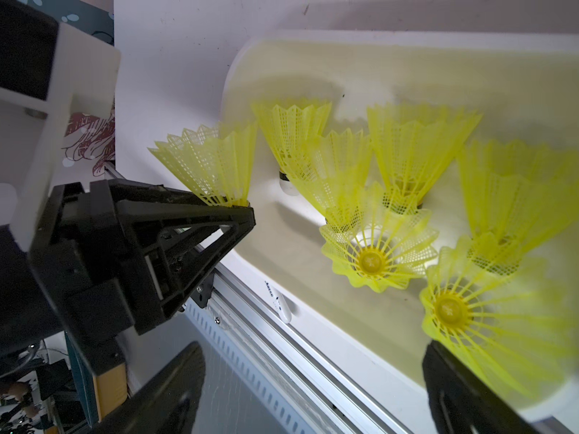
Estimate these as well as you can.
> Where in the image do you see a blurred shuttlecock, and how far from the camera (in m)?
(470, 323), 0.133 meters
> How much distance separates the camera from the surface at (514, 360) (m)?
About 0.108 meters
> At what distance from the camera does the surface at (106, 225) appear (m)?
About 0.125 meters
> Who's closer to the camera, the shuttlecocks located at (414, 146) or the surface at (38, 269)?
The surface at (38, 269)
